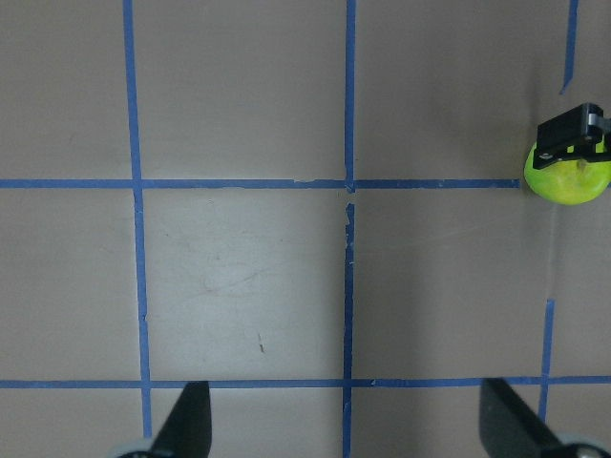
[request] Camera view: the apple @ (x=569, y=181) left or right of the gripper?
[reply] The answer is right.
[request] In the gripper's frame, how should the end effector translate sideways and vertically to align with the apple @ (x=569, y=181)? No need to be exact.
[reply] The gripper should go 25 centimeters to the right and 7 centimeters up.
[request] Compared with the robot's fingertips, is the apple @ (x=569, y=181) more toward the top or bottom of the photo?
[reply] The apple @ (x=569, y=181) is nearer the top of the photo than the robot's fingertips.
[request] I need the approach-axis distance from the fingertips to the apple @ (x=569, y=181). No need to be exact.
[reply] About 29 centimeters along the axis.
